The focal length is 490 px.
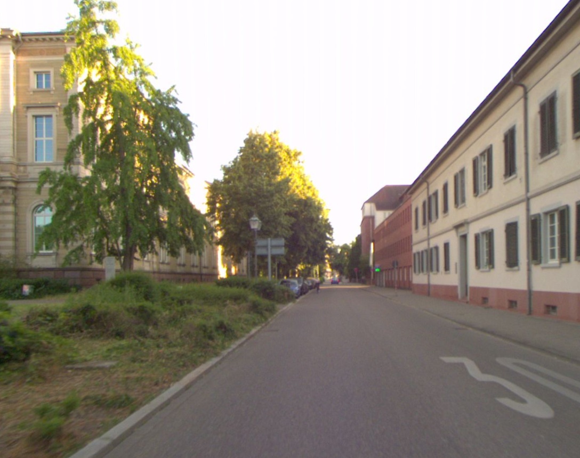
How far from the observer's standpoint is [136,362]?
8073 millimetres

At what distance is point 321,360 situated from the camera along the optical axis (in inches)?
369

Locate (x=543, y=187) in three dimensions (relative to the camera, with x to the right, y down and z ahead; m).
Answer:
(8.03, -1.28, 14.85)

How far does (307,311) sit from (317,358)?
13147 millimetres

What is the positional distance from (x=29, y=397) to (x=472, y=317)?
14.8 m

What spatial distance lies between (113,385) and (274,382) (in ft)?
7.72

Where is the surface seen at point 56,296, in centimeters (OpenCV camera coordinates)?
(-1344, 409, 2926)

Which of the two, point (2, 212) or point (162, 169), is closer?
point (162, 169)

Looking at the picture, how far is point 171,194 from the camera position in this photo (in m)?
28.8

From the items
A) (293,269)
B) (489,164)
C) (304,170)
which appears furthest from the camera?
(293,269)

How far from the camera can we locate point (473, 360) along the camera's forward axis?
901cm

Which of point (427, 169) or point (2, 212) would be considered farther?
point (2, 212)

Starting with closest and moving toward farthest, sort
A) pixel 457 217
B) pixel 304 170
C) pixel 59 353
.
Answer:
pixel 59 353 < pixel 457 217 < pixel 304 170

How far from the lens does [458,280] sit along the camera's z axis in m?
25.0

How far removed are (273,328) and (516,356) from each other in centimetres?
832

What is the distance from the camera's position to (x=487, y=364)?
859 cm

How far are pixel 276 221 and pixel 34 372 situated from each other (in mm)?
31077

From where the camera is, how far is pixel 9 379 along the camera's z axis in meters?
6.88

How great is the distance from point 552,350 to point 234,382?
6557 millimetres

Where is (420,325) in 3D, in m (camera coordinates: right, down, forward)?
(4.47, 3.26, 15.82)

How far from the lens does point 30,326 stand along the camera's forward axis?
11663mm

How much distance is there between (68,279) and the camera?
31.9m
